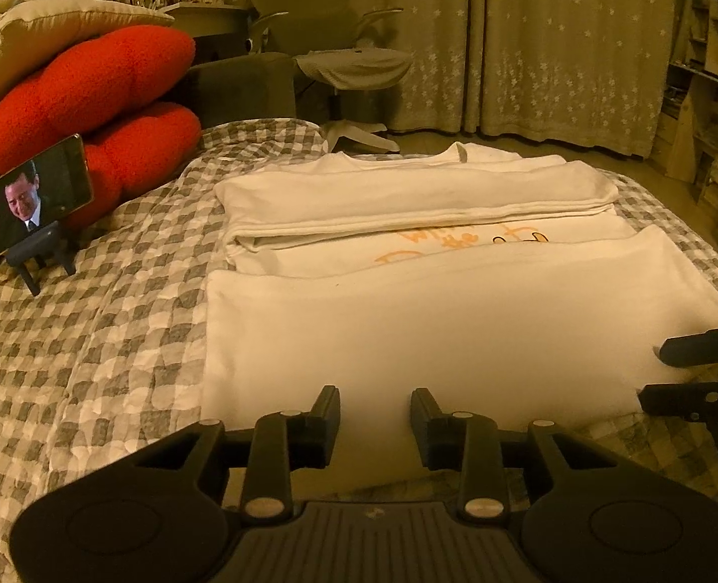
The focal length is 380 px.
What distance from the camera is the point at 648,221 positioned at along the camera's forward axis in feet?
1.042

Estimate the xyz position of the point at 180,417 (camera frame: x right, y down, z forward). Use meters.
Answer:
(-0.090, 0.062, 0.165)

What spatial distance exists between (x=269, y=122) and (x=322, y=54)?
2.743 feet

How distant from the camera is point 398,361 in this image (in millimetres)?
188

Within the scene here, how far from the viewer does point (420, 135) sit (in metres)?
1.830

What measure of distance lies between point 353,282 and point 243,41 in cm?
177.9

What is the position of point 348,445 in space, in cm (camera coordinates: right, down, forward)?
(-0.5, 6.8, 15.6)

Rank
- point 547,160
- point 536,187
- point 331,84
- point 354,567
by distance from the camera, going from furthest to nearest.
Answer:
point 331,84 > point 547,160 > point 536,187 > point 354,567

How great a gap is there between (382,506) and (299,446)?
1.73 inches

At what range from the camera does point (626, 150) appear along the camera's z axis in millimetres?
1725

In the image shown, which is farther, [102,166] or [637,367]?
[102,166]

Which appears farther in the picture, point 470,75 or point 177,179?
point 470,75

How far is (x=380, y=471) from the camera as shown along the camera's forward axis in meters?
0.149

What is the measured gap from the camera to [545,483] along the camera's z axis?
0.215 feet

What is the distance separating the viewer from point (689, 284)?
0.708ft

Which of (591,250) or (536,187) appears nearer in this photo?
(591,250)

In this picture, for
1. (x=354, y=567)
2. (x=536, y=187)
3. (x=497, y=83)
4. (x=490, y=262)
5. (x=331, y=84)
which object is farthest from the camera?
(x=497, y=83)

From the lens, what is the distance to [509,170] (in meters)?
0.367

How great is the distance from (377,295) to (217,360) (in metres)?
0.099

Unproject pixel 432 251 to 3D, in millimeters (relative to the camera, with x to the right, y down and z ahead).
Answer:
(54, -30, 270)

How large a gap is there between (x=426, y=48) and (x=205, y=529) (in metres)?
2.013

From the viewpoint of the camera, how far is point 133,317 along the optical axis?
0.229 meters

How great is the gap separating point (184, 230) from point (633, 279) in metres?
0.376
